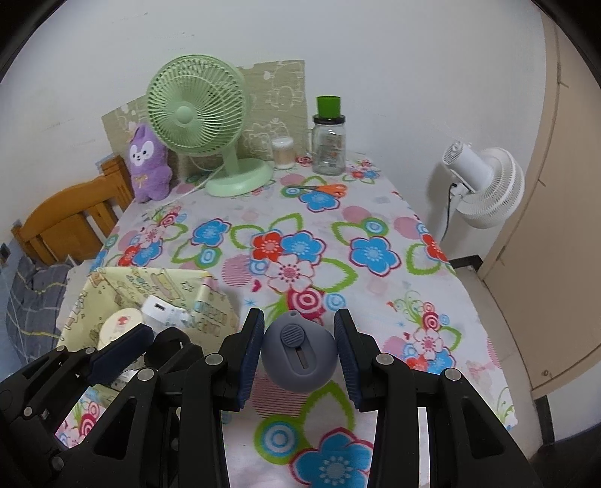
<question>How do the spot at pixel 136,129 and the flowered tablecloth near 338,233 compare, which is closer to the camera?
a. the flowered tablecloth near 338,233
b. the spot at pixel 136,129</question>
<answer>a.</answer>
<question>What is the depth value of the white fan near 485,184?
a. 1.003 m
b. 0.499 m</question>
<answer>b.</answer>
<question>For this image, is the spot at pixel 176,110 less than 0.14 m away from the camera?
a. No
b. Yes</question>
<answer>a.</answer>
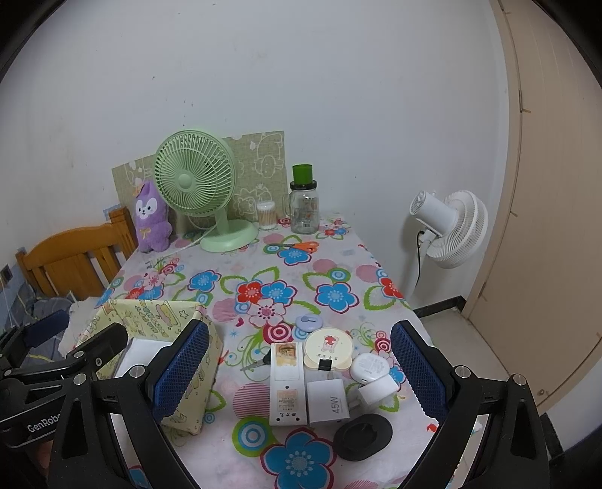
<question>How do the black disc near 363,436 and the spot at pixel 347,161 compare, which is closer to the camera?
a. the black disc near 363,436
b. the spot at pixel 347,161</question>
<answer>a.</answer>
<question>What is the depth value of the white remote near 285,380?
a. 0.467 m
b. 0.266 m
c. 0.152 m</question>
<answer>b.</answer>
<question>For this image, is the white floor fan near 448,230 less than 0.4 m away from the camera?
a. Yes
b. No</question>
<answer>b.</answer>
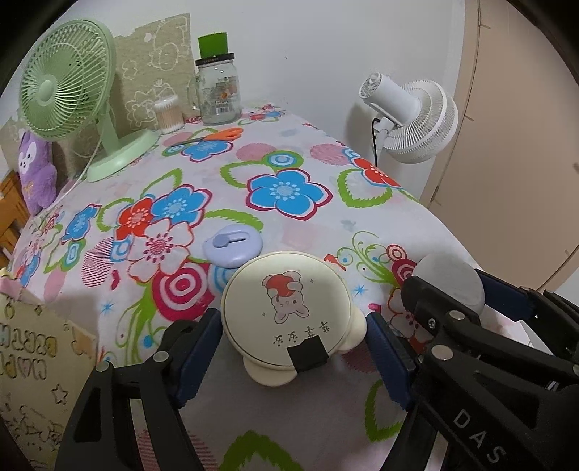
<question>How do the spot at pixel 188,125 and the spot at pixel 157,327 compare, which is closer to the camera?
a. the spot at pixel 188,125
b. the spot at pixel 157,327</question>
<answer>b.</answer>
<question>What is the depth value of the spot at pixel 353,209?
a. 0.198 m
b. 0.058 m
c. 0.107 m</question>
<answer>a.</answer>
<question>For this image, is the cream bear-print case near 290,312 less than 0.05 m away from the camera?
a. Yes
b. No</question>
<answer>b.</answer>
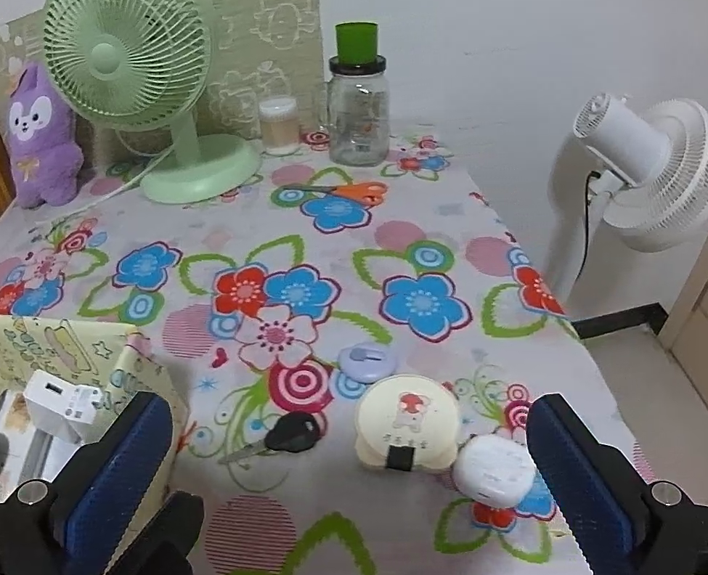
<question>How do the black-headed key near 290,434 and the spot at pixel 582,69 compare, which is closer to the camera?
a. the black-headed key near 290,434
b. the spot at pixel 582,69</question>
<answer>a.</answer>
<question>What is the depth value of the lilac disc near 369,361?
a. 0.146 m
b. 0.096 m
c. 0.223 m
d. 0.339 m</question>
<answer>d.</answer>
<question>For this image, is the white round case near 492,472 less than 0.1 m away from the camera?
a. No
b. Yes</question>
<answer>a.</answer>
